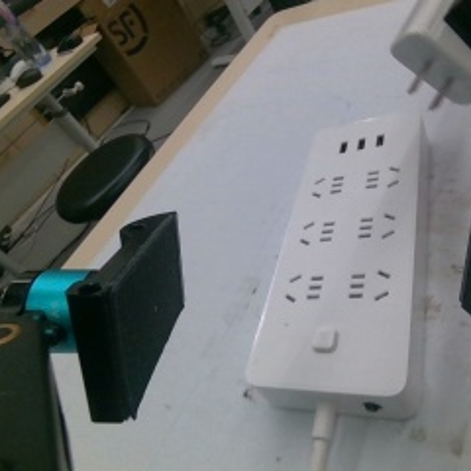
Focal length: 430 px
(1) If you read the image row by row starting at the top edge, which of the white USB charger or the white power strip comes up first?
Solution: the white USB charger
(2) Pushing it toward the image centre, which direction does the white USB charger go: left or right?
Solution: left
(3) To line the white USB charger up vertically with the white power strip in the picture, must the white USB charger slide to the left?
Solution: yes
(4) If the robot kept only the right half of the image, would the white power strip still be visible?
Solution: yes
